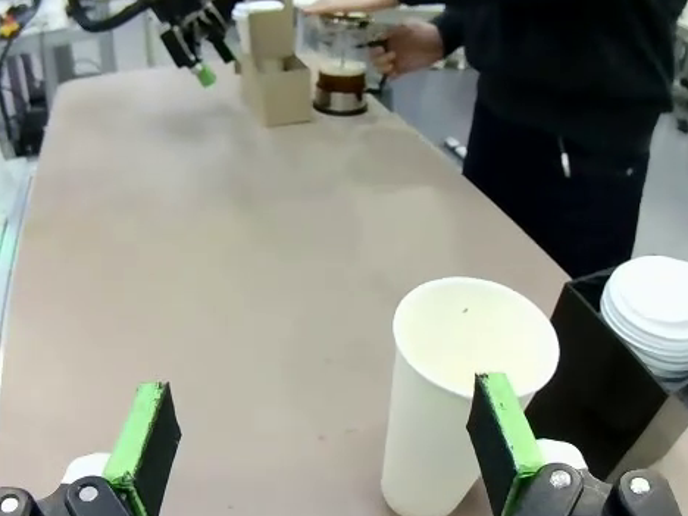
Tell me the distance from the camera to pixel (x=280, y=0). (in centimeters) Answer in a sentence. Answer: Its depth is about 85.2 centimeters.
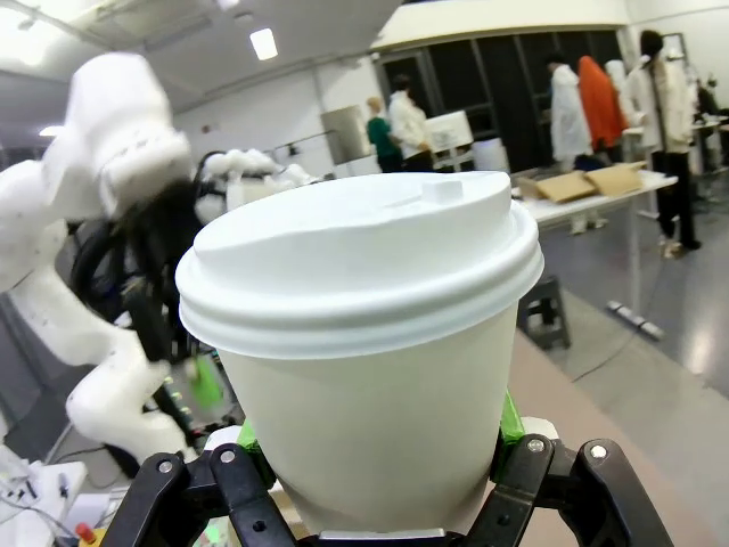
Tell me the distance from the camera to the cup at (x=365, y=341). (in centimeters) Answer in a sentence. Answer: Its depth is about 6.5 centimeters.
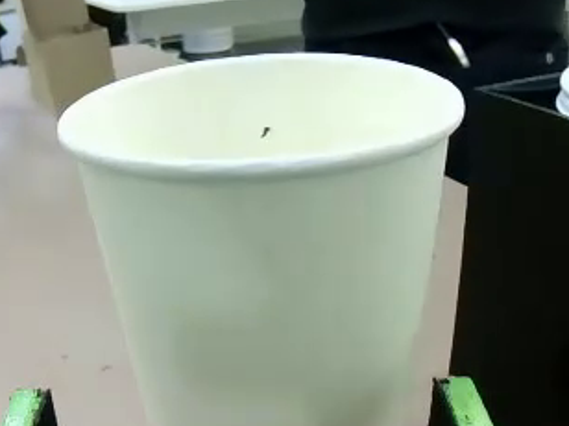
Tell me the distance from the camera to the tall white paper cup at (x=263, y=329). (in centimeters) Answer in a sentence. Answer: Its depth is about 12.5 centimeters.
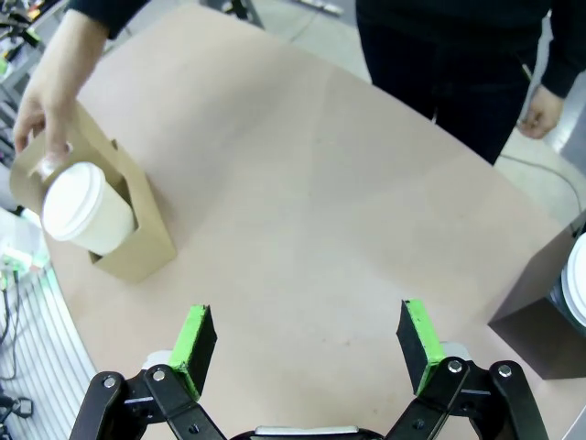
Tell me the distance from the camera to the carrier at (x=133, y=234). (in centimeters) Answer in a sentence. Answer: Its depth is about 36.3 centimeters.
